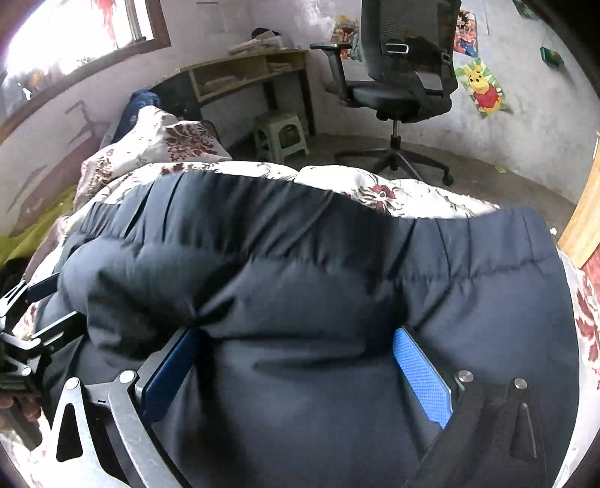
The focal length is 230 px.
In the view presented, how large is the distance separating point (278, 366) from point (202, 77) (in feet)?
3.09

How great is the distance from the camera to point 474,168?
3.626ft

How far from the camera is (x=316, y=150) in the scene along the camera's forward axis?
56.42 inches

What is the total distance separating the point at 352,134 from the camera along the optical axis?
1.54 m

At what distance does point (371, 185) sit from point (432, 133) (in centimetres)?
149.2

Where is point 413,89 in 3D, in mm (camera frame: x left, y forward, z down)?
(-390, 531, -569)

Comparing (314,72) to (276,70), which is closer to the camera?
(276,70)

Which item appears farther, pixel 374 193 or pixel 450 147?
pixel 450 147

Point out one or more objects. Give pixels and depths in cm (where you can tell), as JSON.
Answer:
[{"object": "pale plastic stool", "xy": [279, 135], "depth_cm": 124.8}, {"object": "jacket", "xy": [300, 300]}]

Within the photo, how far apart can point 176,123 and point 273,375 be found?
2.236ft

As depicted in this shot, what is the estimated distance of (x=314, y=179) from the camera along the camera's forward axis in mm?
319

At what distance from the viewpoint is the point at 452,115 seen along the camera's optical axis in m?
1.06

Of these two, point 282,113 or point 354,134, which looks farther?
point 354,134

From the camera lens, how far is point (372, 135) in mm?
1470

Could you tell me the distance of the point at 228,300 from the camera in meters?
0.11

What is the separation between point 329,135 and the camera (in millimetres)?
1589

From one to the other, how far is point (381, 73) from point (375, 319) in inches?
30.81

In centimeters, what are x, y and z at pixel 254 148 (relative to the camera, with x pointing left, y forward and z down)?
(28.1, 141.5, -77.0)
